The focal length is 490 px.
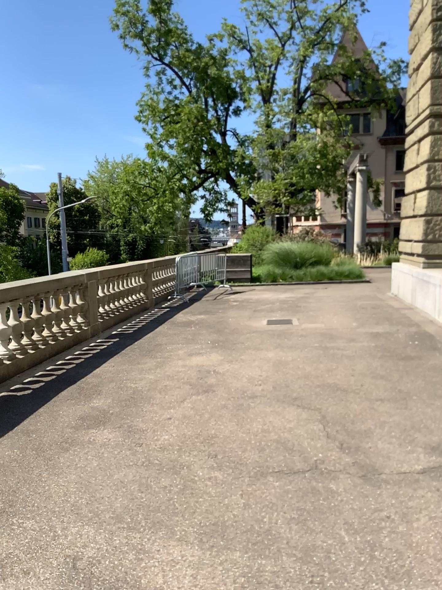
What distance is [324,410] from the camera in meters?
4.17

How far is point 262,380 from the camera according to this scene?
499cm

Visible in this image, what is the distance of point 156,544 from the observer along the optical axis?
8.11ft

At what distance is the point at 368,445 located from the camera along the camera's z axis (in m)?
3.49

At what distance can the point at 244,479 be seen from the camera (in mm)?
3086

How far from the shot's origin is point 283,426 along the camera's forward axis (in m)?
3.88

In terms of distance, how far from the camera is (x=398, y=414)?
4.02 m

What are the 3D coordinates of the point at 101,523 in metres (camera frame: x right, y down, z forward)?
(-0.65, 1.29, 2.69)

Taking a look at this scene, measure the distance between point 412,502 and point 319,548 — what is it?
70 cm

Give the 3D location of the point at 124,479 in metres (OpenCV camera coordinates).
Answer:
(-0.62, 1.24, 3.17)

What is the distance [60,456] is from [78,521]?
93cm

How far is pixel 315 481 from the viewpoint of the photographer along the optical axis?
3021 mm

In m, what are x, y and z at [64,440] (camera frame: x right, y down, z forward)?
(-1.23, 1.20, 3.87)

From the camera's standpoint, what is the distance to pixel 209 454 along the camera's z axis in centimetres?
346

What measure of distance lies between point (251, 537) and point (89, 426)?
6.82 ft
